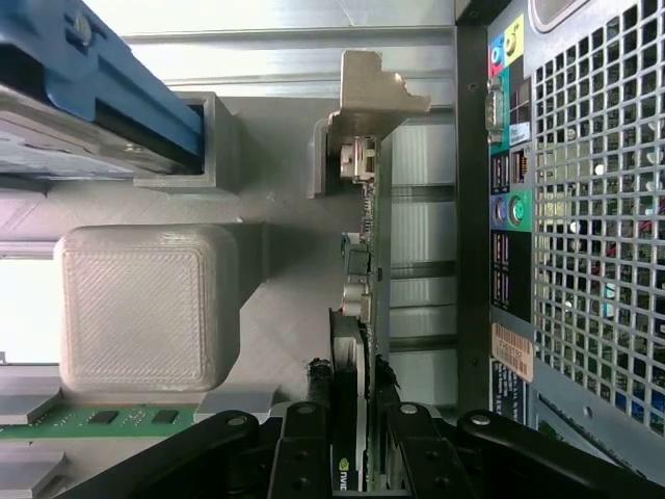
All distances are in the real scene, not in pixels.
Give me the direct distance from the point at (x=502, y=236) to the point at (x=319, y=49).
approximately 5.0 in
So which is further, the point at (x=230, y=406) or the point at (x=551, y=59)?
the point at (x=230, y=406)
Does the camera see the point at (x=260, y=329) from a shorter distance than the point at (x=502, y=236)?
no
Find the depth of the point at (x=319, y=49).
approximately 8.0 in
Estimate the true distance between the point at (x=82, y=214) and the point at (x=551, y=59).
approximately 8.4 in
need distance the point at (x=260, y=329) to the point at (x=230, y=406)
approximately 1.6 in
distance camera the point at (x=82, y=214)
approximately 7.9 in
